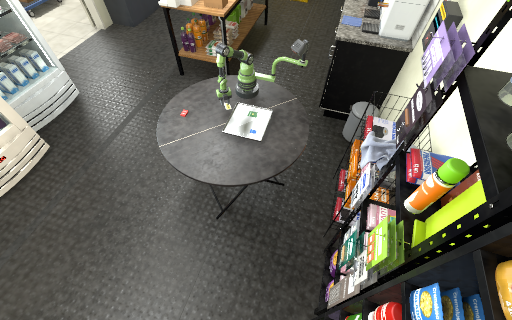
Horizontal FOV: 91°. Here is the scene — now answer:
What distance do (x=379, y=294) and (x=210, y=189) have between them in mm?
1698

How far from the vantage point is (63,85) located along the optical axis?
9.014 ft

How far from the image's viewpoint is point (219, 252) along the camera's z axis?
1.940 meters

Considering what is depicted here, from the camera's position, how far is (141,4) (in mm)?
4010

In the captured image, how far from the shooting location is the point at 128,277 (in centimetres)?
182.7

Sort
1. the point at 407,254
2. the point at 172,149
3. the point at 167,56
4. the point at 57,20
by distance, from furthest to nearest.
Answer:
the point at 57,20
the point at 167,56
the point at 172,149
the point at 407,254

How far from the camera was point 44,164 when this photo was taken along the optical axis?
2.408 meters

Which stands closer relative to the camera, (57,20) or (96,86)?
(96,86)

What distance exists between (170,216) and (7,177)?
1.441 metres

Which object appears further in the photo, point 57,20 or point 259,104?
point 57,20

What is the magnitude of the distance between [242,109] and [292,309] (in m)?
1.419

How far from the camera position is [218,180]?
1.458m

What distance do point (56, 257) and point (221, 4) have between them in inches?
102.67

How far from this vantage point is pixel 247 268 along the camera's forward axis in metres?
1.874

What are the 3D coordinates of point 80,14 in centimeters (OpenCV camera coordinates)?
(-293.2, -243.1, 423.2)

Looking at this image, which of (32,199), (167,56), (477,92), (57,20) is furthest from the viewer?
(57,20)

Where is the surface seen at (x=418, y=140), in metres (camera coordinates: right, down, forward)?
(0.964, -0.116, 1.502)

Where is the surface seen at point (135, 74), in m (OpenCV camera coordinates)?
(-1.554, -1.103, 3.267)

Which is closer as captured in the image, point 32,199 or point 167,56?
point 32,199

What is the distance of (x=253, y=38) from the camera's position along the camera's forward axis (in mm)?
3841

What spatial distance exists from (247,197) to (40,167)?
6.495 feet

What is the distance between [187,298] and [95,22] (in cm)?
424.1

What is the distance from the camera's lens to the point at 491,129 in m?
0.533
